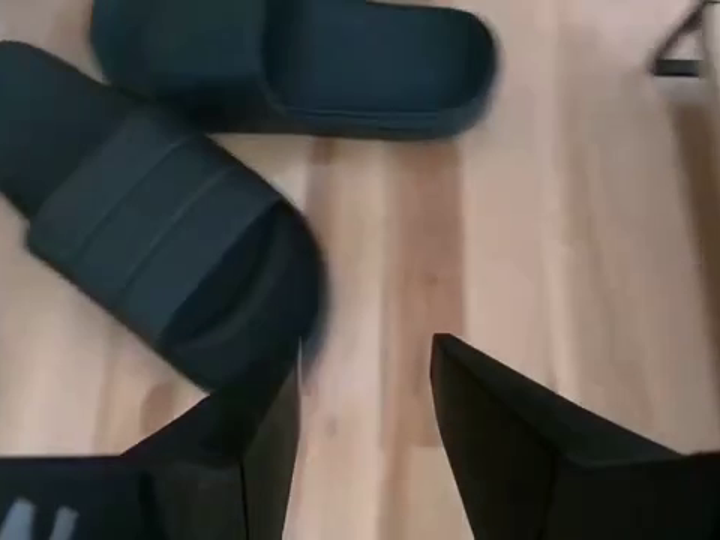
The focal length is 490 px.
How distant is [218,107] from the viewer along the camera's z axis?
0.827 feet

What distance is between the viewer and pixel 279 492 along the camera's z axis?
0.257 feet

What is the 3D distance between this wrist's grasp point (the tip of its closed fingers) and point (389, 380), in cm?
13.7

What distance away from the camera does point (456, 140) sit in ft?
0.933

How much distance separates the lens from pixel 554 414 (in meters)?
0.071

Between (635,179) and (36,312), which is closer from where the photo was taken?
(36,312)

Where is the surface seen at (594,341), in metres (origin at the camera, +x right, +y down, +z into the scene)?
(0.117, 0.036, 0.251)

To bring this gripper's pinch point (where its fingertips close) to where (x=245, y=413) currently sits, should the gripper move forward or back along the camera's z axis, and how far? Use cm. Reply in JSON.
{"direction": "back", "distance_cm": 4.2}

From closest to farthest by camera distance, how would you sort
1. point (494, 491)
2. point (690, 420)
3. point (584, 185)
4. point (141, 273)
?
1. point (494, 491)
2. point (141, 273)
3. point (690, 420)
4. point (584, 185)

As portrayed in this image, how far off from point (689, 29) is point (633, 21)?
0.124 feet

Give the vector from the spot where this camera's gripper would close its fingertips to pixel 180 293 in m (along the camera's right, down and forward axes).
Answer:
(-0.077, -0.009, 0.087)

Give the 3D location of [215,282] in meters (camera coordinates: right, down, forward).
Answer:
(-0.070, 0.006, 0.231)

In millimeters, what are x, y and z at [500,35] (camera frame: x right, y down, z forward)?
(87, -146, 308)

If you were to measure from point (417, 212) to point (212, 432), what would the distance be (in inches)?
8.66

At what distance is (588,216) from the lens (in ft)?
0.892

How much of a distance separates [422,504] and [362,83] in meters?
0.213

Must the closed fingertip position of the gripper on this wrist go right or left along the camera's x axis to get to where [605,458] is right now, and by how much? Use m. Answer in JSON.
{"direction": "right", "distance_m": 0.025}

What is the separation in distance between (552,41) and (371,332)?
215 mm

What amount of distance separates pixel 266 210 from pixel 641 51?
250mm

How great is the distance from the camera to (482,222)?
0.269 metres

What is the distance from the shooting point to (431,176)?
27.7 cm

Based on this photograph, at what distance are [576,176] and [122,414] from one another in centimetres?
27.2

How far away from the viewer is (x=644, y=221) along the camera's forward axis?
0.272 meters

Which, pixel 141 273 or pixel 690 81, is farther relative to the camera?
pixel 690 81

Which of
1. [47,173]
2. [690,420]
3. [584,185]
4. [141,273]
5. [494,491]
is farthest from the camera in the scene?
[584,185]

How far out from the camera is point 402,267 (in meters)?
0.260

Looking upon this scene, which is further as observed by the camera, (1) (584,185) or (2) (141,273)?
(1) (584,185)
